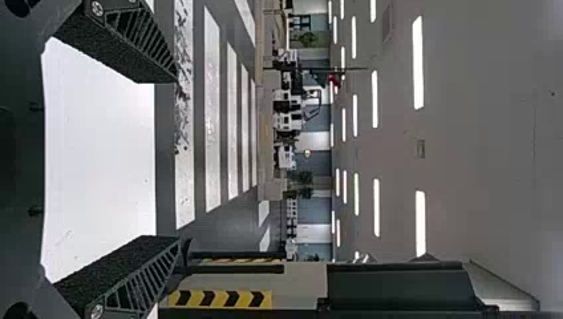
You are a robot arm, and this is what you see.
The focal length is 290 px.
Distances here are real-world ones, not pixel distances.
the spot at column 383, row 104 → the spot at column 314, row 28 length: 759cm
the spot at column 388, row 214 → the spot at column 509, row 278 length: 329cm
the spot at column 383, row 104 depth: 588cm
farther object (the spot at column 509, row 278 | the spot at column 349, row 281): the spot at column 509, row 278
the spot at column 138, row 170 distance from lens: 52cm
